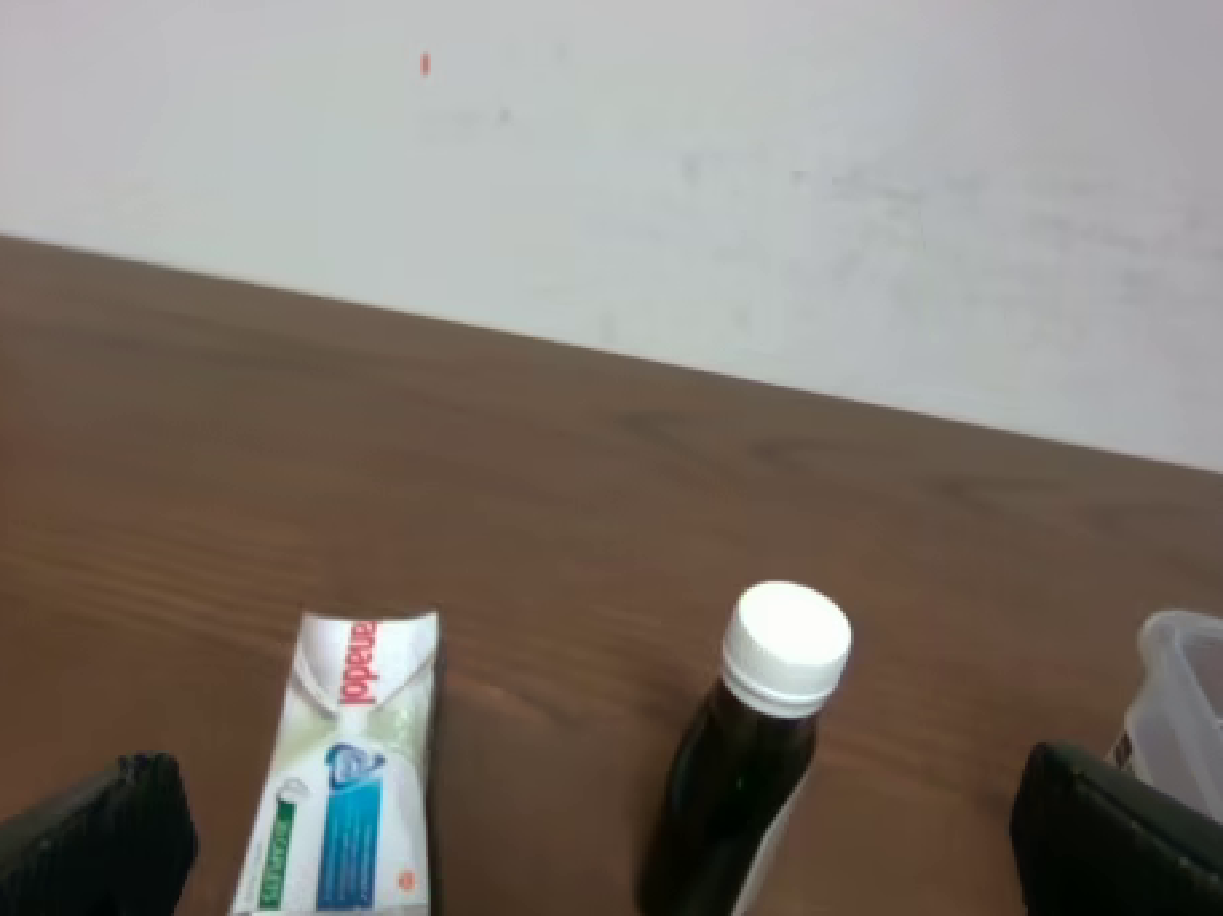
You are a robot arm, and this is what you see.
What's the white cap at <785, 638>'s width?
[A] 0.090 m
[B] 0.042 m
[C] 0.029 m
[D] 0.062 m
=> [C] 0.029 m
